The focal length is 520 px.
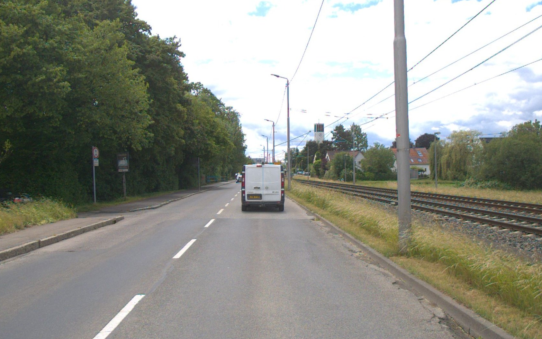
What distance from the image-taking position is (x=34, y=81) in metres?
22.5

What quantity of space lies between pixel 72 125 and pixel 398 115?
71.9 ft

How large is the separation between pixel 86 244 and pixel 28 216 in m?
5.00

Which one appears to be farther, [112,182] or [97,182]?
[112,182]

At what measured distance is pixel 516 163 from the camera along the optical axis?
222 ft

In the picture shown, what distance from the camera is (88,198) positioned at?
1263 inches

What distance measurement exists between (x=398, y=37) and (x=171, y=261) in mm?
5643

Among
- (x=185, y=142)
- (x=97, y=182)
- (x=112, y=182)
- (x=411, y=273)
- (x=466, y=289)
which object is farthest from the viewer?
(x=185, y=142)

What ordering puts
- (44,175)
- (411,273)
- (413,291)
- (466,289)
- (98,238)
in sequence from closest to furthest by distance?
(466,289)
(413,291)
(411,273)
(98,238)
(44,175)

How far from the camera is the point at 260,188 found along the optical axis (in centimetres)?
2118

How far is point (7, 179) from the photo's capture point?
90.8 feet

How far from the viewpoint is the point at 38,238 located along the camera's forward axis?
13389mm

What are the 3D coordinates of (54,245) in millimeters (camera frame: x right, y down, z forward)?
(-5397, 1808, 12889)

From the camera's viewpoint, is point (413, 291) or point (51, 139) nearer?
point (413, 291)

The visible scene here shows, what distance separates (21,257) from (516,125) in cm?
7042

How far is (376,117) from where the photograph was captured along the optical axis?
138ft

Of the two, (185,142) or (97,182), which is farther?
(185,142)

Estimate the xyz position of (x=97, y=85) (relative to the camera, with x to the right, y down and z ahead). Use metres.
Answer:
(-8.47, -3.93, 25.42)

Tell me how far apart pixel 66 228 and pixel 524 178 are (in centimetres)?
6332

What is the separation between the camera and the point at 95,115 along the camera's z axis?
1093 inches

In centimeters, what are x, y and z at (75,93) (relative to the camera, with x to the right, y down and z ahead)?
(-969, -357, 2569)

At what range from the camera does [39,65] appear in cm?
2320

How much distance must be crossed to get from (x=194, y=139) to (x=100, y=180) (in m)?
13.7
